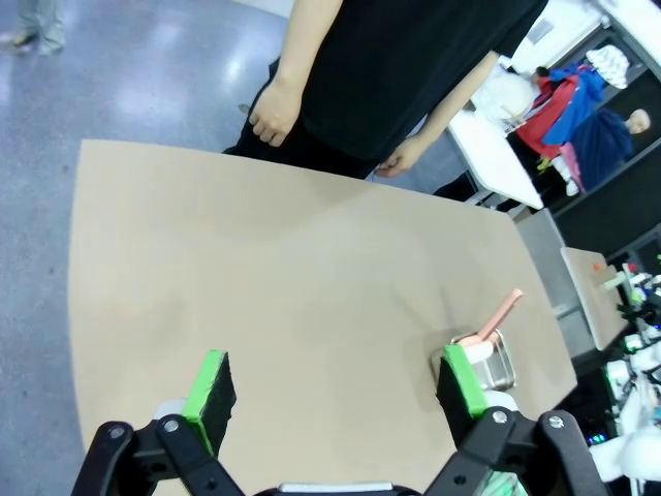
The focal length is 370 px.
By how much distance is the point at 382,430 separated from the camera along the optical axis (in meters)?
0.480

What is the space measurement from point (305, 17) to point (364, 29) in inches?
3.88

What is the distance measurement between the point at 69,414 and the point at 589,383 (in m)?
2.246

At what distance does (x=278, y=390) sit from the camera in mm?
429

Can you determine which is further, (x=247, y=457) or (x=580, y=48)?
(x=580, y=48)

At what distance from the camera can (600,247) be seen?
3.871 metres

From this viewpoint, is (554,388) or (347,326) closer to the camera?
(347,326)

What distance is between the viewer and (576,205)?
413.9 cm

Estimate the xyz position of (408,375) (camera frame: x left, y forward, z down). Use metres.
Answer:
(-0.124, 0.557, 0.191)

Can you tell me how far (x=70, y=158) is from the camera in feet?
3.912

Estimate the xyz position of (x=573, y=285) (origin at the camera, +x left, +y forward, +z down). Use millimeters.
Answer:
(-1291, 1685, 169)

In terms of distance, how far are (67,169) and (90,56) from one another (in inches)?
30.55

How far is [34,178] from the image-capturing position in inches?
41.87

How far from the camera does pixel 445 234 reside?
82.3cm

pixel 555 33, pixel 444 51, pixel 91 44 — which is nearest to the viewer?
pixel 444 51

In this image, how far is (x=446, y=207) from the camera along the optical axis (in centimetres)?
89.0

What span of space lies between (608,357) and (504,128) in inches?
54.32

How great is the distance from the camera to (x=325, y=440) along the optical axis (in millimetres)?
427

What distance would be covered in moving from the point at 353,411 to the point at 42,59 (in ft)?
6.631

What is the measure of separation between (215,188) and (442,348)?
0.465 m

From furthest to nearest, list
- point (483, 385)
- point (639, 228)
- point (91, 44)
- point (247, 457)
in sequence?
point (639, 228), point (91, 44), point (483, 385), point (247, 457)

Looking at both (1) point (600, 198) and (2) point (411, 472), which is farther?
(1) point (600, 198)

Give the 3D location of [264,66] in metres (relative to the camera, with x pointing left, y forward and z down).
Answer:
(0.423, 2.234, -1.230)
